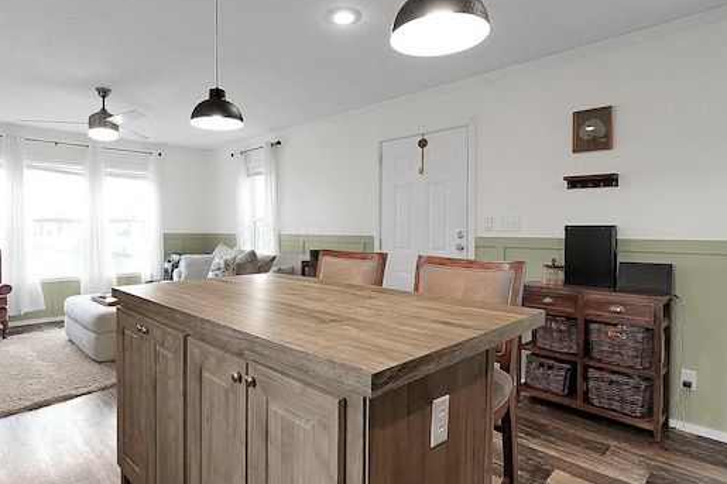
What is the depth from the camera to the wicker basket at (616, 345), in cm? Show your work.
Edges: (587, 341), (654, 350)
Actual size across the view ~ 39.8 cm
Apparent size = sqrt((654 - 587)**2 + (350 - 341)**2) = 68 px
Focal length ~ 440 px
Depth = focal length * actual size / apparent size = 440 * 39.8 / 68 = 257.5 cm
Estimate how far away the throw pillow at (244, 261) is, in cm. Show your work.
Edges: (246, 250), (246, 274)
Actual size across the view ~ 28.1 cm
Apparent size = 274 - 250 = 24 px
Depth = focal length * actual size / apparent size = 440 * 28.1 / 24 = 515.2 cm
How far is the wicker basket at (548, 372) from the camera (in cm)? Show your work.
Edges: (524, 369), (572, 382)
Actual size across the view ~ 32.4 cm
Apparent size = sqrt((572 - 524)**2 + (382 - 369)**2) = 50 px
Depth = focal length * actual size / apparent size = 440 * 32.4 / 50 = 285.1 cm
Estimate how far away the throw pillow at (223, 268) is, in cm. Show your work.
Edges: (207, 273), (235, 273)
Actual size across the view ~ 32.5 cm
Apparent size = 235 - 207 = 28 px
Depth = focal length * actual size / apparent size = 440 * 32.5 / 28 = 510.7 cm
